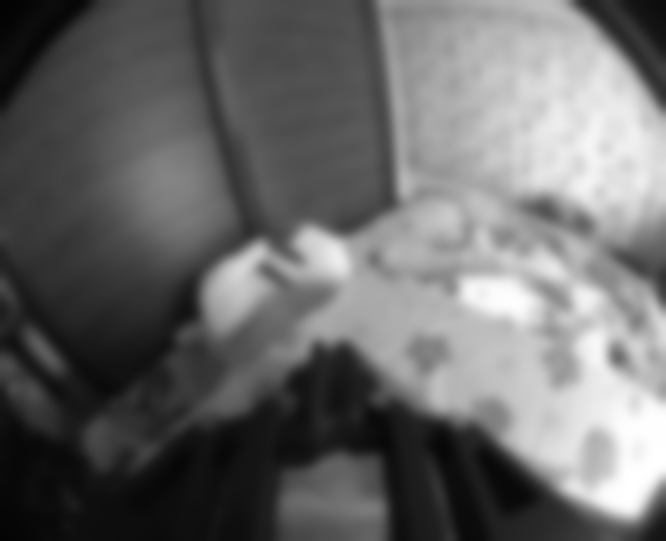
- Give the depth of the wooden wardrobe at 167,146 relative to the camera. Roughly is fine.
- 486 mm
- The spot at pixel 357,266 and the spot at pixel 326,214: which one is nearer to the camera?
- the spot at pixel 357,266
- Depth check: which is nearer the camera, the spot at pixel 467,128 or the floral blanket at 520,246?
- the floral blanket at 520,246
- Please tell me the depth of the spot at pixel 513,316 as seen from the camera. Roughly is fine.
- 488 mm
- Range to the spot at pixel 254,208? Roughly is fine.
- 712 mm
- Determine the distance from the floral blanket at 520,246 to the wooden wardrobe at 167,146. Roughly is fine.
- 1204 mm
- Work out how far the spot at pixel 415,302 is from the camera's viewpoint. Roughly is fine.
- 280 mm
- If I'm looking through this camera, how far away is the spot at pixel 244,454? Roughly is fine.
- 48 mm
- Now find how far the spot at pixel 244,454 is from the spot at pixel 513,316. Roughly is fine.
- 632 mm
